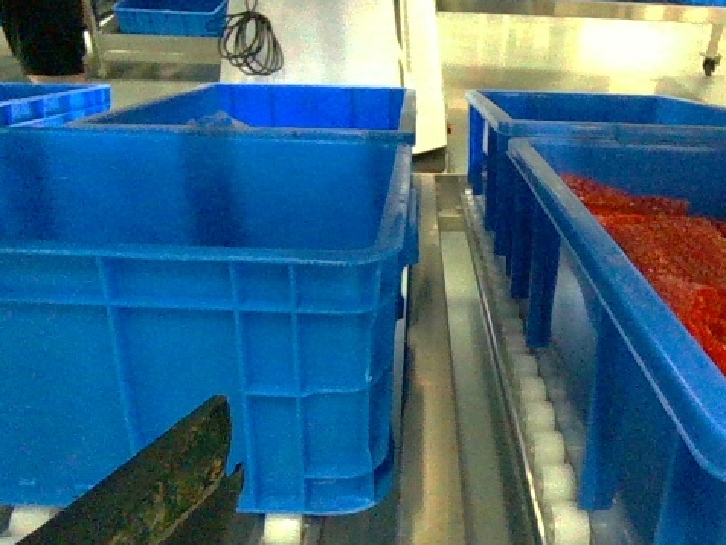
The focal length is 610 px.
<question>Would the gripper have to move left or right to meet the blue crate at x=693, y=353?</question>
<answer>right</answer>
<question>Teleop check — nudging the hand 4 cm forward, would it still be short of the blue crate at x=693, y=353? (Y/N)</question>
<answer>Y</answer>
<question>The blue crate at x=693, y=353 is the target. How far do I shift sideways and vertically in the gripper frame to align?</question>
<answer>right: 8.5 cm, down: 6.4 cm</answer>
